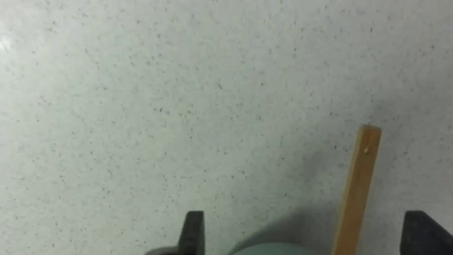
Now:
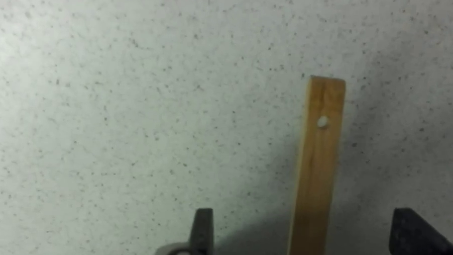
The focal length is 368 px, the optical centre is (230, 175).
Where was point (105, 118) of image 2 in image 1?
[191, 137]
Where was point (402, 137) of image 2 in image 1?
[392, 157]
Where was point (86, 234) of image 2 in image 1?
[161, 222]
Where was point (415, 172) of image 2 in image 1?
[399, 181]
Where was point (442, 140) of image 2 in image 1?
[418, 160]
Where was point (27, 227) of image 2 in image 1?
[117, 216]
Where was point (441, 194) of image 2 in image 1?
[415, 197]
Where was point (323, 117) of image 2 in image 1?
[366, 148]
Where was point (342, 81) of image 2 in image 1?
[380, 128]
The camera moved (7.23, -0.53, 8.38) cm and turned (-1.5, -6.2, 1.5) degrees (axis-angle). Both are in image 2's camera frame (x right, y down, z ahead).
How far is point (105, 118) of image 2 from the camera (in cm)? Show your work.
In image 1: (191, 137)
Lens distortion: small
With the camera's turn undone = (191, 137) rotated by (1.5, 6.2, -1.5) degrees = (230, 128)
Shift in x = 230 - 105 = 125 px
Pixels from centre = 230 - 230 = 0 px
Depth = (focal length * move right - pixels from centre * move ahead) / shift = (368 * 7.23 - 0 * 8.38) / 125 = (2660.64 - 0) / 125 = 2660.64 / 125 = 21.3 cm
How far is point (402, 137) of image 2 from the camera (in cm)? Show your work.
In image 1: (392, 157)
Lens distortion: small
With the camera's turn undone = (392, 157) rotated by (1.5, 6.2, -1.5) degrees = (442, 141)
Shift in x = 442 - 402 = 40 px
Pixels from centre = 442 - 230 = 212 px
Depth = (focal length * move right - pixels from centre * move ahead) / shift = (368 * 7.23 - 212 * 8.38) / 40 = (2660.64 - 1776.56) / 40 = 884.08 / 40 = 22.1 cm
